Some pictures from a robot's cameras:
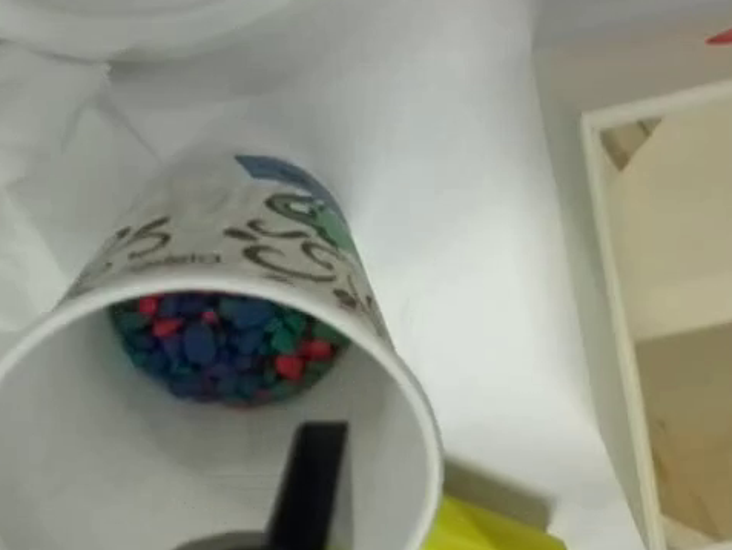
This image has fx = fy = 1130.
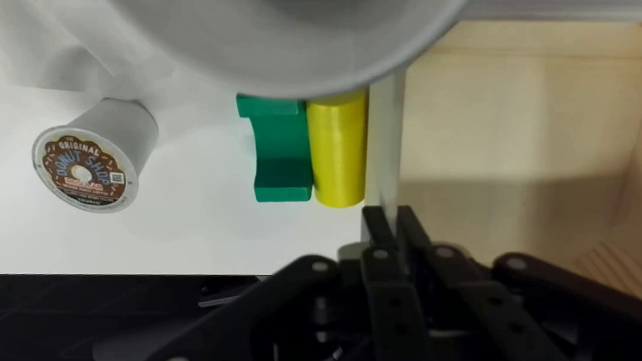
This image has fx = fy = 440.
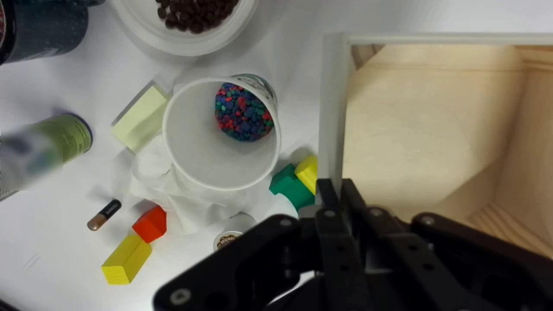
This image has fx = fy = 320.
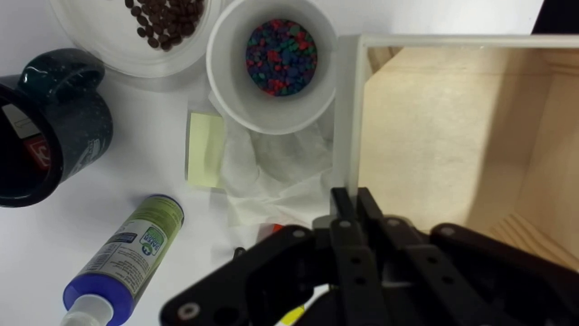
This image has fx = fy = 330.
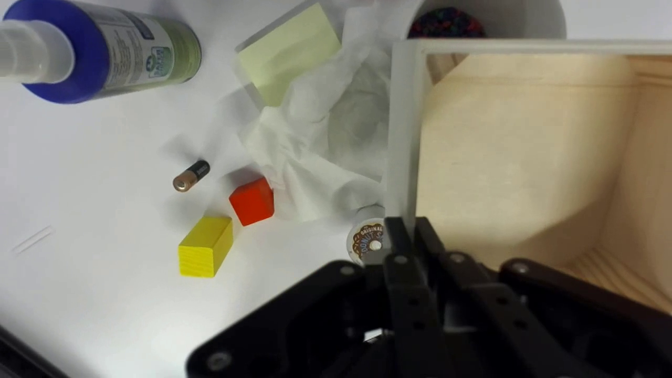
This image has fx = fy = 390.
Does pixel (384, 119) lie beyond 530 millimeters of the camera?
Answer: Nope
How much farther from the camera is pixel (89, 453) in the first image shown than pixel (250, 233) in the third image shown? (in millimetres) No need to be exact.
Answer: 134 millimeters
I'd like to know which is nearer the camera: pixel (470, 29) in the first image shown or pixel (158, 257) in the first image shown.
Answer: Pixel (158, 257) in the first image shown
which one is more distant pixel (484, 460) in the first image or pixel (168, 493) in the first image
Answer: Pixel (484, 460) in the first image
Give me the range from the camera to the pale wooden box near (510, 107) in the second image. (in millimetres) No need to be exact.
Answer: 208 millimeters
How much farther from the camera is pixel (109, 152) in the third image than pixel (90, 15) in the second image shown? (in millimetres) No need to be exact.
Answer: 194 millimeters
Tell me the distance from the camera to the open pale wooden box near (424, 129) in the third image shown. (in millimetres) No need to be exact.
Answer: 207 millimeters
